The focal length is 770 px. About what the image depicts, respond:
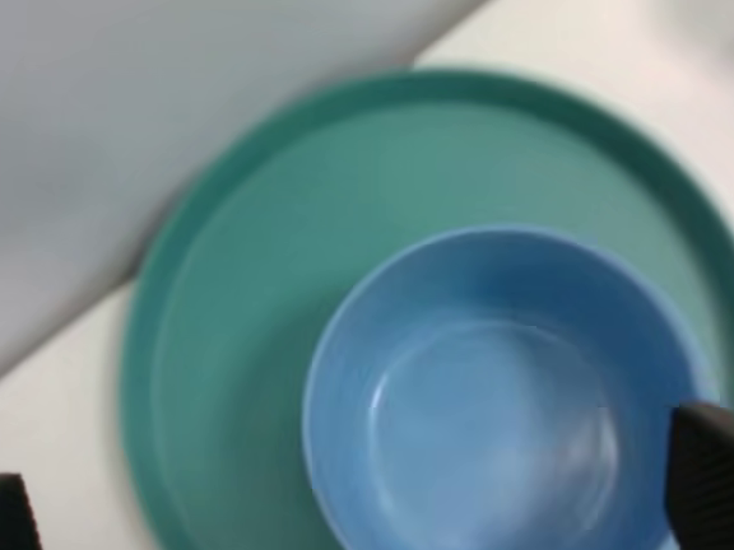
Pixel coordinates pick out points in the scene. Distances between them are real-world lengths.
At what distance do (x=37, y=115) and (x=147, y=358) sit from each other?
0.303ft

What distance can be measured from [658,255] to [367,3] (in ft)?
0.478

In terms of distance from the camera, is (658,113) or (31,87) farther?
(658,113)

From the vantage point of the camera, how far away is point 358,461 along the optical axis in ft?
0.873

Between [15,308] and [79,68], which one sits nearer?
[79,68]

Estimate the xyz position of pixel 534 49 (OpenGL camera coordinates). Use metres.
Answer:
(0.070, 0.094, -0.325)

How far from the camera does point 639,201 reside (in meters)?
0.299

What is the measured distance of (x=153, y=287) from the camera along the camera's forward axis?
0.287 metres

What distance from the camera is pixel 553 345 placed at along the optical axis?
27.7 cm

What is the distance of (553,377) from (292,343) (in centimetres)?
9.5

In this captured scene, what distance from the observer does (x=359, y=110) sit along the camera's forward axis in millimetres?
315

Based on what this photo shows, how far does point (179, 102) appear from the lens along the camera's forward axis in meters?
0.271

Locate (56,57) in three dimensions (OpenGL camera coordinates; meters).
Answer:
(-0.089, 0.062, -0.221)

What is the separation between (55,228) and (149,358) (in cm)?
6.0

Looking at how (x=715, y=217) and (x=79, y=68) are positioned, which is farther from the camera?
(x=715, y=217)

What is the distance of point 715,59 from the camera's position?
0.318 meters

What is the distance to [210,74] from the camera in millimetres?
271

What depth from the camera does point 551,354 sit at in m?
0.277

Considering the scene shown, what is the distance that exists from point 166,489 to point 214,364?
0.046 m

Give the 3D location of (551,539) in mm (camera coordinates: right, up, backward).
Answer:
(61, -87, -261)

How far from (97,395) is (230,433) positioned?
52 millimetres
